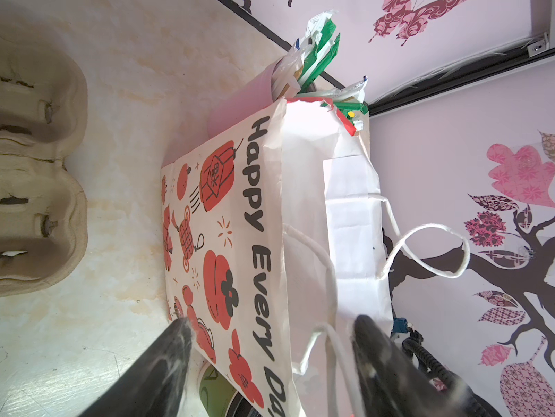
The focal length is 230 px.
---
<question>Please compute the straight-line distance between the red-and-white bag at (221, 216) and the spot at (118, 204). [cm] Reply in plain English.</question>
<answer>~20.0 cm</answer>
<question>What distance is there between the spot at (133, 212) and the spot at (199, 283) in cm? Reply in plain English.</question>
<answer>Estimated: 16.1 cm.</answer>
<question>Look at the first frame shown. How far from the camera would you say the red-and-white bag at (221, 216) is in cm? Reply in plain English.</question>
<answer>Depth: 17.8 cm.</answer>
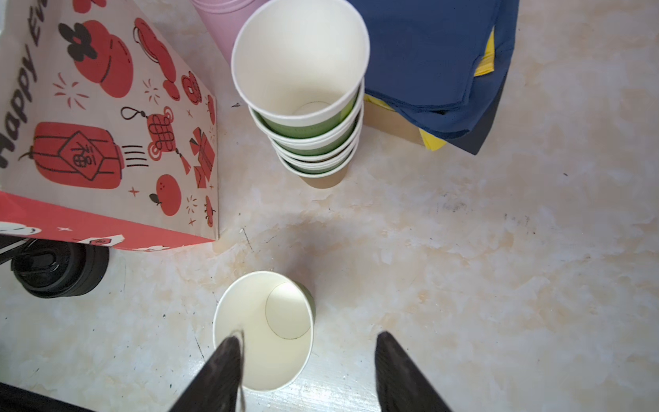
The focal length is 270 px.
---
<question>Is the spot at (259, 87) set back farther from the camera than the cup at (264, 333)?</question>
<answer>No</answer>
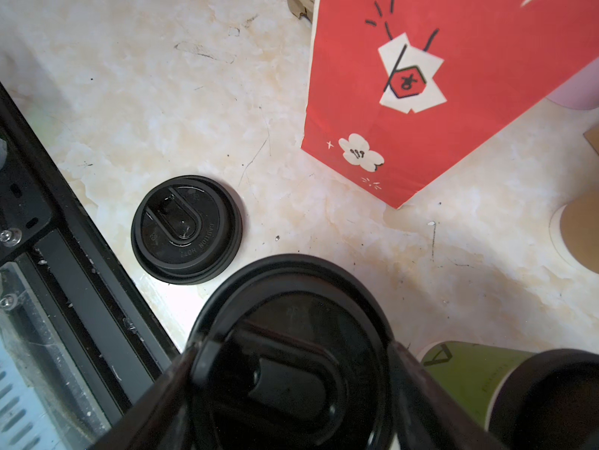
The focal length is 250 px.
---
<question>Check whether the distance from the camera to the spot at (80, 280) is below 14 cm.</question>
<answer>No</answer>
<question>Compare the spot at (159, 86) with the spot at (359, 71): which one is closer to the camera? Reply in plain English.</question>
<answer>That's the spot at (359, 71).</answer>
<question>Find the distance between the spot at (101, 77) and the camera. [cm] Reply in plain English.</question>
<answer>Depth: 25.9 cm.</answer>
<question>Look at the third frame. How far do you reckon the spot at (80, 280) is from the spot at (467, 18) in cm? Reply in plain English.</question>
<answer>30.3 cm or so.</answer>
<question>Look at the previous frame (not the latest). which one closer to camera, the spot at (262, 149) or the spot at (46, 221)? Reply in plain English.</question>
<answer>That would be the spot at (46, 221).</answer>
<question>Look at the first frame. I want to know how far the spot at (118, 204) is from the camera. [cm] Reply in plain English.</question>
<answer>Close to 29.3 cm.</answer>
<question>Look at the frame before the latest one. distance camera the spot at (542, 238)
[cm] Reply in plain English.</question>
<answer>Close to 32.3 cm.</answer>
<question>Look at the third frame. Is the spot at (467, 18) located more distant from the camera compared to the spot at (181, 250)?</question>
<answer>No</answer>
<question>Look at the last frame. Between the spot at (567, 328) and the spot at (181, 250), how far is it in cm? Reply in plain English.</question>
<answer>My estimate is 33.1 cm.</answer>
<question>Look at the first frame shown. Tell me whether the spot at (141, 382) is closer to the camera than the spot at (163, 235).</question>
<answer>Yes</answer>
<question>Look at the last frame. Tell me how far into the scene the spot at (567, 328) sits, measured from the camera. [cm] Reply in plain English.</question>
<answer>About 22.6 cm.</answer>
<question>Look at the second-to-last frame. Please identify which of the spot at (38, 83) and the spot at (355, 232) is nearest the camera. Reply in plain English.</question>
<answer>The spot at (38, 83), I think.</answer>
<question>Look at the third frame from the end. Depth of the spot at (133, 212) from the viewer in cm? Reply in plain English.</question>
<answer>Depth: 30.5 cm.</answer>
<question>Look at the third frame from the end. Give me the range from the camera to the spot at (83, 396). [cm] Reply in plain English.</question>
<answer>Roughly 26.7 cm.</answer>
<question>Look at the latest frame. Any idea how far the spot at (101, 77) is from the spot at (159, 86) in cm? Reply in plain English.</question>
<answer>Around 6.4 cm.</answer>
